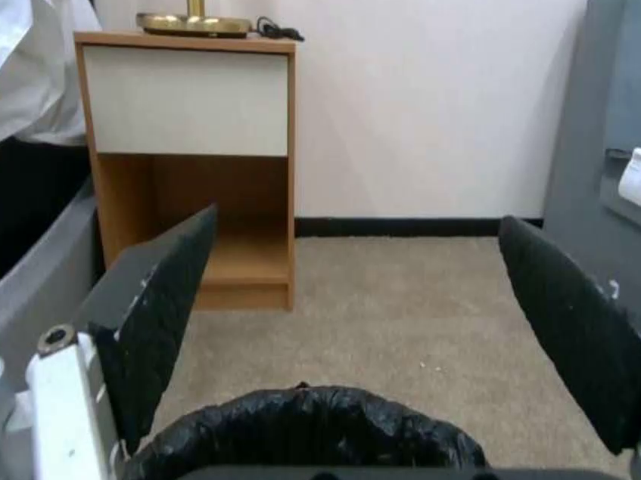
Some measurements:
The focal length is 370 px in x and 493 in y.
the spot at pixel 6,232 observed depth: 0.545 meters
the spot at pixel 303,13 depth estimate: 0.966 meters
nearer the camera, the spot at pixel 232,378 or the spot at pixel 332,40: the spot at pixel 232,378
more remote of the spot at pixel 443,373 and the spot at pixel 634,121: the spot at pixel 634,121
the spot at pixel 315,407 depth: 0.291 meters
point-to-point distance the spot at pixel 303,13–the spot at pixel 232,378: 0.711 meters
